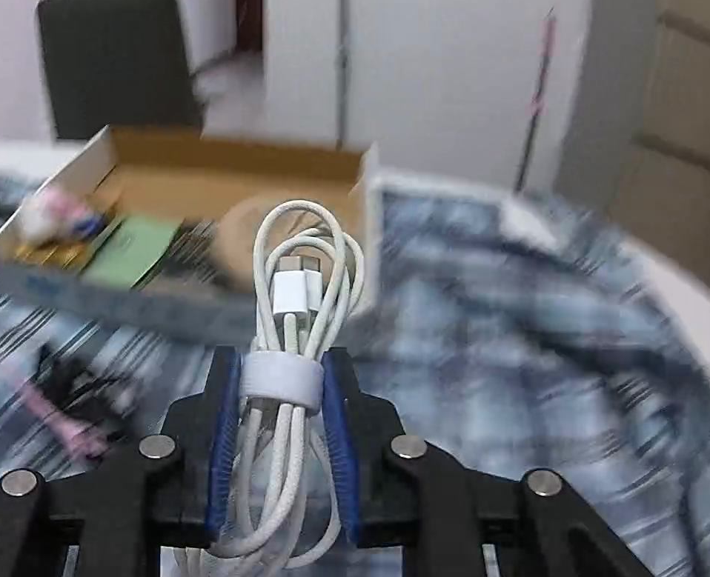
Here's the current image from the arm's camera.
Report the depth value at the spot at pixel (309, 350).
12.2 cm
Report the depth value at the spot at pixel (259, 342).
12.4 cm
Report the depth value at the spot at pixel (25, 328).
22.9 cm
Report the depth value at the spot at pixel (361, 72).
123.4 cm
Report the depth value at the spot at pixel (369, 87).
126.1 cm
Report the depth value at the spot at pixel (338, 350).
12.6 cm
